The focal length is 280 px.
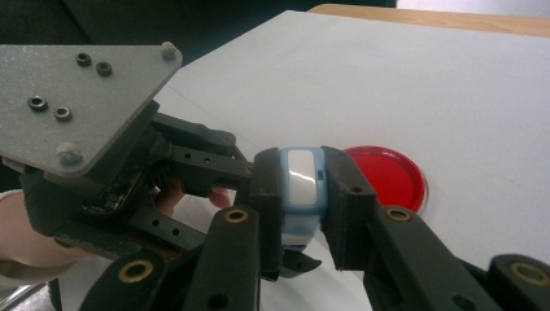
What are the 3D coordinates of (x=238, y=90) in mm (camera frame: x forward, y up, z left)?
(378, 87, 49)

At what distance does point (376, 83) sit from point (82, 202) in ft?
0.961

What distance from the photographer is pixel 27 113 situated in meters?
0.081

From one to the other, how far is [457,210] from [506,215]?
2.7 cm

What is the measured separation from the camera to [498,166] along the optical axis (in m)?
0.202

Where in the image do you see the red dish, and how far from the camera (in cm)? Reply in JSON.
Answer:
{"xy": [389, 176], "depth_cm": 20.3}

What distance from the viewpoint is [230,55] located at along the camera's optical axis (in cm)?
46.8

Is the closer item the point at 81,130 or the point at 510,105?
the point at 81,130

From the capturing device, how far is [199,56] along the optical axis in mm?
1165

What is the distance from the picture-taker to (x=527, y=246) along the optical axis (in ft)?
0.528

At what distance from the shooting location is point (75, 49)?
9.5 centimetres

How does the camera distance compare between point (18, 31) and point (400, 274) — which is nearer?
point (400, 274)

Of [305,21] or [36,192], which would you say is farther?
[305,21]

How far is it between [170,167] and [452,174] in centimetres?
19.5

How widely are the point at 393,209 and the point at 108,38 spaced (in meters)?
1.181

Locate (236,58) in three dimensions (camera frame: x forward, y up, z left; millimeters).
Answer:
(452, 154, 60)

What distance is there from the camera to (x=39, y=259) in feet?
0.475

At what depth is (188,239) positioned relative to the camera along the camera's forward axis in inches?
4.99
